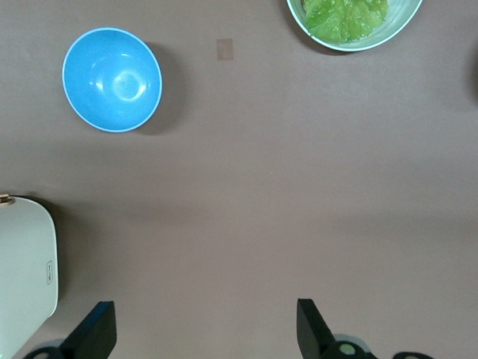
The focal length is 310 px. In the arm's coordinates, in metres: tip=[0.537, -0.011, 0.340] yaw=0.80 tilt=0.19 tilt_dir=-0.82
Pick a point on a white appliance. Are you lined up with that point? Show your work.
White appliance: at (11, 273)
Where the gripper would land: (222, 168)
Gap right in the picture ~ -0.287 m
Gap up in the picture ~ -0.114 m
Picture right, in the arm's axes = (cos(yaw), sin(yaw)) = (cos(0.80), sin(0.80)) = (0.697, 0.717)
Picture up, in the arm's axes = (-sin(yaw), cos(yaw)) = (-0.717, 0.697)
Move = gap right * picture right + gap up * picture up = -0.287 * (0.697, 0.717) + (-0.114) * (-0.717, 0.697) = (-0.118, -0.285) m
Goal = tip + move = (0.537, -0.011) + (-0.118, -0.285) = (0.419, -0.296) m
Length of the move = sqrt((-0.118)**2 + (-0.285)**2) = 0.308 m
Lined up (within 0.02 m)? 0.308 >= 0.02, so no
